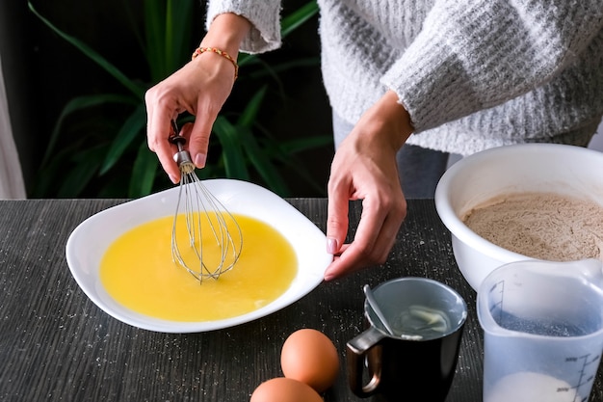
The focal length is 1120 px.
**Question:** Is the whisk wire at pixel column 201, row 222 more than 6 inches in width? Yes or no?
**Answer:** no

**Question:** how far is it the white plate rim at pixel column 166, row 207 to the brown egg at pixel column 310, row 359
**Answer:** 11.3 inches

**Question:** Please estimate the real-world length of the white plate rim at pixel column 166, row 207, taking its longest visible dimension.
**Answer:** 9.9 inches

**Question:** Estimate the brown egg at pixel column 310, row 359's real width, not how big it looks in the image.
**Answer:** 1.8 inches

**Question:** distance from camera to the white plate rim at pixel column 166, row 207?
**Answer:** 45.0 inches

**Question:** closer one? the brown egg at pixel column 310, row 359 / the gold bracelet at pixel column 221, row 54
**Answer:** the brown egg

